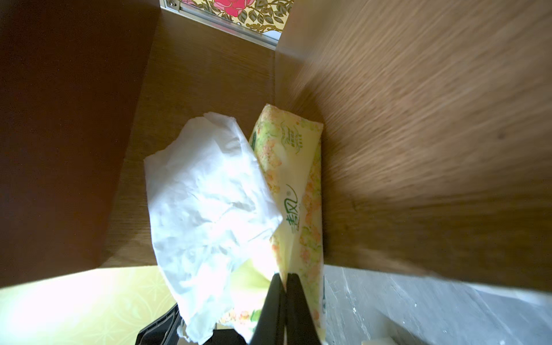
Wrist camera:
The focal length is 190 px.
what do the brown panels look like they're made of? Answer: they look like they're made of wood.
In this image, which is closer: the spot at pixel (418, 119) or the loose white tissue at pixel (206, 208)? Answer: The spot at pixel (418, 119).
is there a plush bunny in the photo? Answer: no, there's no plush bunny in view.
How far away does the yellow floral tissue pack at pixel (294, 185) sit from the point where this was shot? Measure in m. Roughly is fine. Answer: Around 0.11 m.
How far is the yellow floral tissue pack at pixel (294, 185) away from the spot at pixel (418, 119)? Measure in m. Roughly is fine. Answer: Around 0.06 m.
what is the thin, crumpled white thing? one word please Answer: tissue
